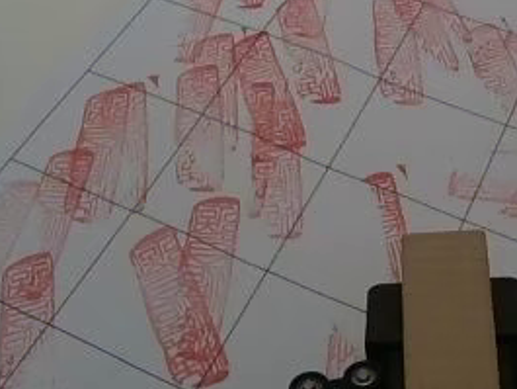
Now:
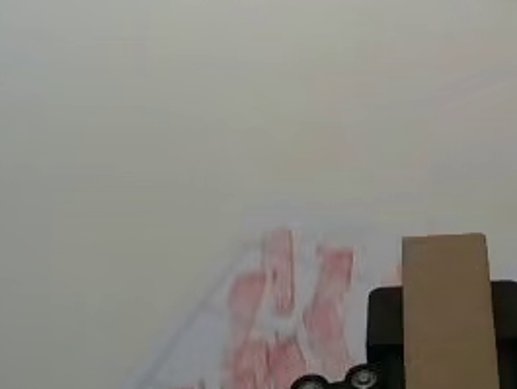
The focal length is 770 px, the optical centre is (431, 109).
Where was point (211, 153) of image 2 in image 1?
out of view
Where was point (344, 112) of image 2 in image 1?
out of view
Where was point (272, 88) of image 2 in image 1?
out of view
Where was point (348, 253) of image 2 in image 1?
out of view
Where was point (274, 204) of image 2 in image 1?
out of view
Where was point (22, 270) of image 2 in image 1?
out of view
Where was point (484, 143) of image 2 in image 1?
out of view
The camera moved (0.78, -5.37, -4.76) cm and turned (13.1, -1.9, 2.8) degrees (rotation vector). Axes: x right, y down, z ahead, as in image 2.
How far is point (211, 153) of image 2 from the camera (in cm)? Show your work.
In image 1: out of view, so can't triangulate
Depth by eye: about 36.6 cm
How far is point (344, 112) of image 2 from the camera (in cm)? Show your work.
In image 1: out of view, so can't triangulate
Depth by eye: about 38.5 cm
